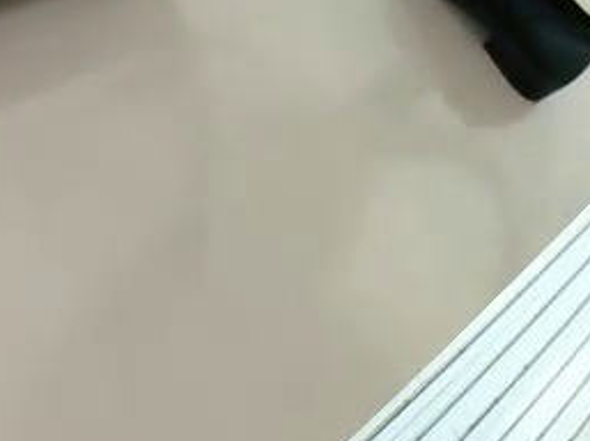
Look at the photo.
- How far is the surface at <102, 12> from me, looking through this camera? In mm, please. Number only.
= 568
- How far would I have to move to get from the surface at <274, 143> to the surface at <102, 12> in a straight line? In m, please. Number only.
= 0.154
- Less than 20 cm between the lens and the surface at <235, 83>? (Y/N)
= N
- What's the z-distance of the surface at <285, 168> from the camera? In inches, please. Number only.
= 23.2
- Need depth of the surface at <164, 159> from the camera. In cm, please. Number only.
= 54.1
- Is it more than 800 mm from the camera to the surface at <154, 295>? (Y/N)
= N
